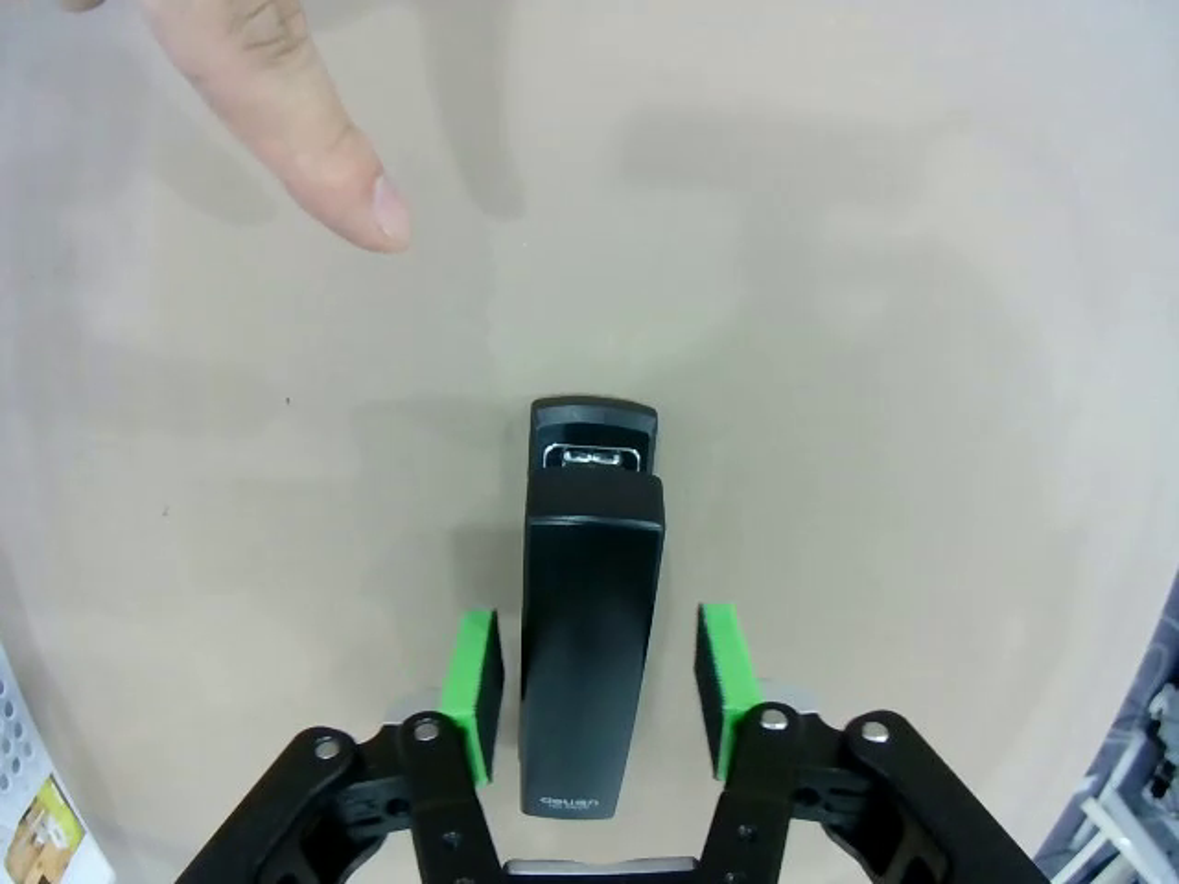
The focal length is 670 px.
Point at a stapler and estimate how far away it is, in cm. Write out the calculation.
Position in the image: (590, 645)
Edges: (524, 605), (655, 611)
Size in the image = sqrt((655 - 524)**2 + (611 - 605)**2) = 131 px
True size ~ 2.7 cm
Distance from the camera = focal length * true size / size in the image = 670 * 2.7 / 131 = 13.8 cm
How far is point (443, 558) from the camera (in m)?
0.19
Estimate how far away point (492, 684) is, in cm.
13.5
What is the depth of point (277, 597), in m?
0.19
